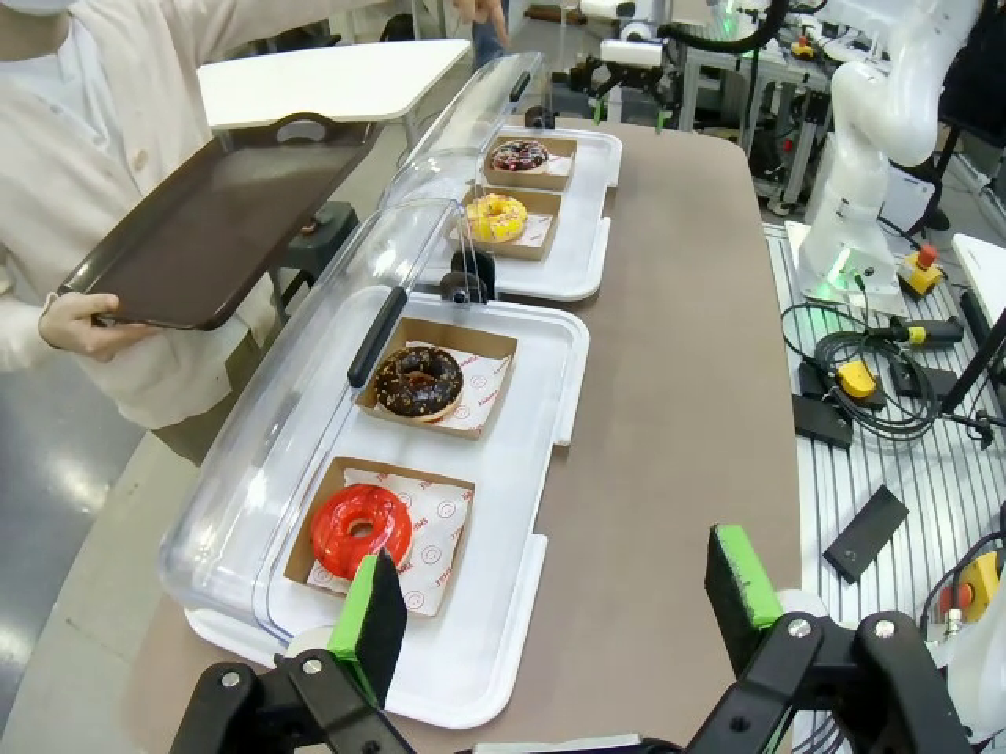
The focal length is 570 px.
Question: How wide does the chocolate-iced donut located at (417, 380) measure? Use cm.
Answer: 8.8cm

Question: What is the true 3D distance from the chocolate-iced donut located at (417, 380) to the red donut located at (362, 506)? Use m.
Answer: 0.148m

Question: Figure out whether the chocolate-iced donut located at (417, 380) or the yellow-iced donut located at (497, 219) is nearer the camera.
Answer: the chocolate-iced donut

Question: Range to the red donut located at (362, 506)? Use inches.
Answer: 18.7in

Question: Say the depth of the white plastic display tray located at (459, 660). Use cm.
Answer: 41.5cm

